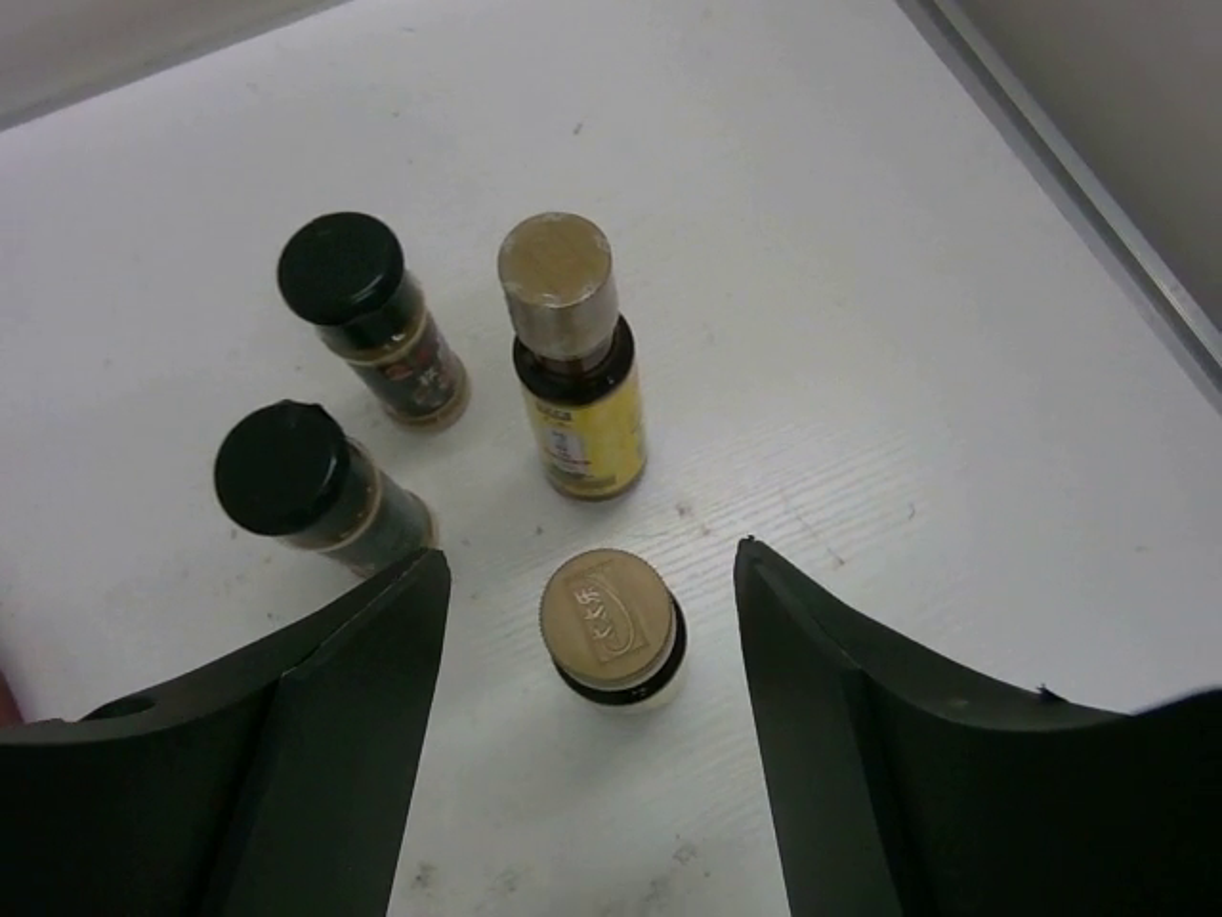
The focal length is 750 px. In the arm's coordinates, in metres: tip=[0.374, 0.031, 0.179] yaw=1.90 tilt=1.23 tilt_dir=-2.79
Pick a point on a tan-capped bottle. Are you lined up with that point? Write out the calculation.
Tan-capped bottle: at (611, 623)
Going straight down, the gripper lands at: (594, 572)
Gap right in the picture ~ 0.003 m
Gap up in the picture ~ -0.010 m
Picture right, in the arm's axes = (cos(yaw), sin(yaw)) = (cos(1.90), sin(1.90)) = (-0.323, 0.946)
Picture up, in the arm's axes = (-sin(yaw), cos(yaw)) = (-0.946, -0.323)
Move = gap right * picture right + gap up * picture up = 0.003 * (-0.323, 0.946) + (-0.010) * (-0.946, -0.323) = (0.008, 0.006) m
New position = tip + move = (0.374, 0.031) + (0.008, 0.006) = (0.382, 0.037) m
Length of the move = sqrt(0.008**2 + 0.006**2) = 0.010 m
Lined up (within 0.02 m)? 0.010 < 0.02, so yes
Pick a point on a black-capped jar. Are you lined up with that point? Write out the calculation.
Black-capped jar: at (287, 470)
Going straight down, the gripper lands at: (594, 572)
Gap right in the picture ~ -0.095 m
Gap up in the picture ~ 0.042 m
Picture right, in the arm's axes = (cos(yaw), sin(yaw)) = (cos(1.90), sin(1.90)) = (-0.323, 0.946)
Picture up, in the arm's axes = (-sin(yaw), cos(yaw)) = (-0.946, -0.323)
Move = gap right * picture right + gap up * picture up = -0.095 * (-0.323, 0.946) + 0.042 * (-0.946, -0.323) = (-0.009, -0.103) m
New position = tip + move = (0.374, 0.031) + (-0.009, -0.103) = (0.365, -0.072) m
Length of the move = sqrt((-0.009)**2 + (-0.103)**2) = 0.103 m
Lined up (within 0.02 m)? 0.103 >= 0.02, so no
